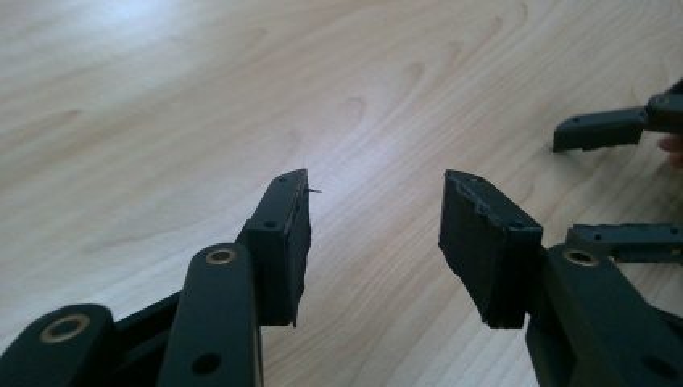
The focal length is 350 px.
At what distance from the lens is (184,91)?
16.7cm

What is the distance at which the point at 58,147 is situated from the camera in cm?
14.4

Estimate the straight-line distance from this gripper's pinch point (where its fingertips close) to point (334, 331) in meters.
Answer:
0.06

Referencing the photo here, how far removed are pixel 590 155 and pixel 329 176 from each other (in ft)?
0.55

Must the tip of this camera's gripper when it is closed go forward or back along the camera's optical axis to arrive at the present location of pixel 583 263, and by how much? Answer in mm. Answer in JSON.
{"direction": "back", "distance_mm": 45}

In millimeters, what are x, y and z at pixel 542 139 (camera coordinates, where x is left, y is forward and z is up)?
(-121, 210, 33)

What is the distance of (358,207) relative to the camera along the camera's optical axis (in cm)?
16.5

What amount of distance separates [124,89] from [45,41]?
4.2cm

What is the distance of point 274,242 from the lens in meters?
0.08

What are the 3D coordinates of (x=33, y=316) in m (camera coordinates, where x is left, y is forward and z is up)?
(0.108, 0.121, -0.043)

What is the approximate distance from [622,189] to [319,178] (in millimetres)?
186

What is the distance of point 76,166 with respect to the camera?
0.468 ft

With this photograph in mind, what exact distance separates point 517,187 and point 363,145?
3.53 inches

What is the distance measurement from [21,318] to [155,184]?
0.06 metres

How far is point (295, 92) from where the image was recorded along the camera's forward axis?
0.18m

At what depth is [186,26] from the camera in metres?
0.18

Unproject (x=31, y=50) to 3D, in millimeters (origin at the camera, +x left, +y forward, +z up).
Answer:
(140, 157, 64)

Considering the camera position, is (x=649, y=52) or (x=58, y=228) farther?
(x=649, y=52)

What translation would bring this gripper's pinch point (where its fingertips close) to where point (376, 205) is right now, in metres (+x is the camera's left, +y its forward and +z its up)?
(-0.007, 0.056, -0.004)

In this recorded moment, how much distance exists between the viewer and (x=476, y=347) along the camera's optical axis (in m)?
0.15

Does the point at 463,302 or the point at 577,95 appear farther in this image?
the point at 577,95

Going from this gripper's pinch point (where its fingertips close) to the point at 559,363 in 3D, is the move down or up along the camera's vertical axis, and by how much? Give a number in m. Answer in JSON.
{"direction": "down", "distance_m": 0.029}

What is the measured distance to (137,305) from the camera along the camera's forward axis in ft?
0.43

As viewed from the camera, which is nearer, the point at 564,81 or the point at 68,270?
the point at 68,270

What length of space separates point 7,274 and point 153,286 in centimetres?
4.9
